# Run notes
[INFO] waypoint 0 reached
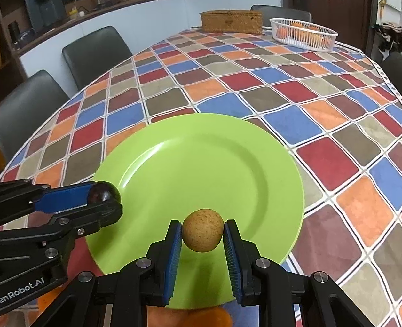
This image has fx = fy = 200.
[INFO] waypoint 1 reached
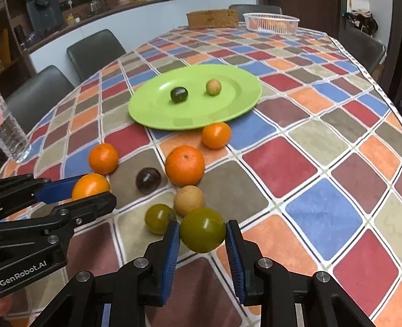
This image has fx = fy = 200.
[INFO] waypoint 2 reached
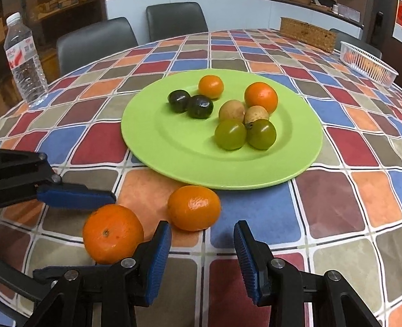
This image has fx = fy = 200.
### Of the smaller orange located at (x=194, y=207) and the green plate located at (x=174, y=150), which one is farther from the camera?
the green plate

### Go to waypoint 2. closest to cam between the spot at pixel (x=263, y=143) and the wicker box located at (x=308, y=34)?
the spot at pixel (x=263, y=143)

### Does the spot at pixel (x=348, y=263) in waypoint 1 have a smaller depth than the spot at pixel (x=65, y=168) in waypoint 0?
yes

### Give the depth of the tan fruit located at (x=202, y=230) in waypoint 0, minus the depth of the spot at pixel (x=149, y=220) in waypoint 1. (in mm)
-54 millimeters

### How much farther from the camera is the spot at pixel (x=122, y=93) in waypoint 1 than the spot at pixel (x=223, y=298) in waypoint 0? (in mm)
278 millimeters

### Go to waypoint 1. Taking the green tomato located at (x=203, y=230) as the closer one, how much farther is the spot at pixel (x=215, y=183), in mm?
92 millimeters

